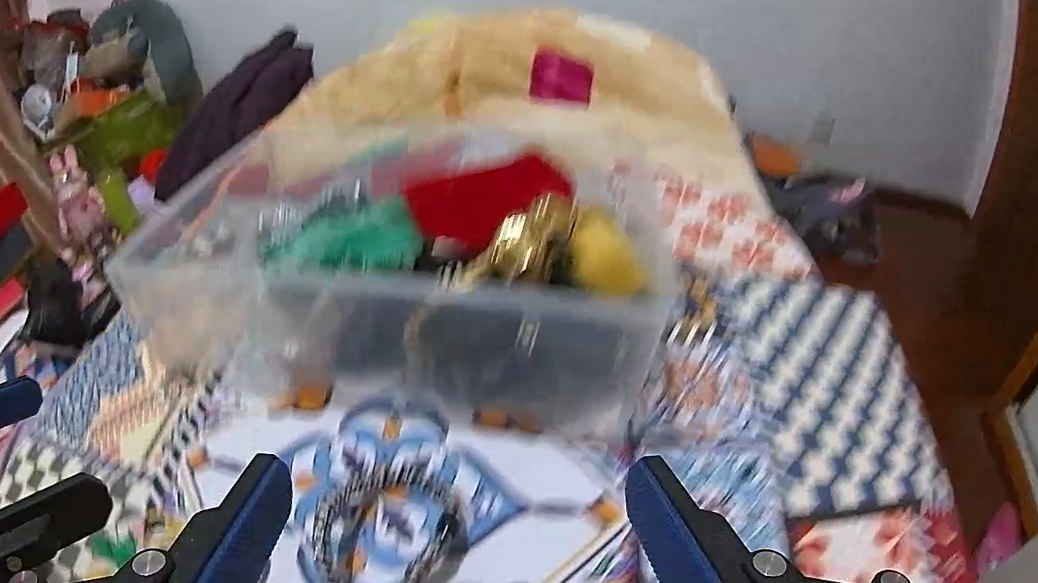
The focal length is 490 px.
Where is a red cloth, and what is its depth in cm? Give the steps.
Location: (487, 191)
Endpoints: (416, 222), (572, 189)
Span in the image = √((572 − 416)² + (222 − 189)²) = 159 px
Actual span ≈ 6.9 cm
Distance from the camera = focal length × actual span / span in the image = 490 × 6.9 / 159 = 21.3 cm
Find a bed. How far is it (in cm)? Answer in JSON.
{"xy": [824, 318], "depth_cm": 23.8}
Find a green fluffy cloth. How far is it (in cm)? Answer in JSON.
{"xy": [344, 240], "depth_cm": 20.6}
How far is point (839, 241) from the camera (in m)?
1.030
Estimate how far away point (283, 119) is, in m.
0.715
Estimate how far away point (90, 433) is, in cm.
22.1
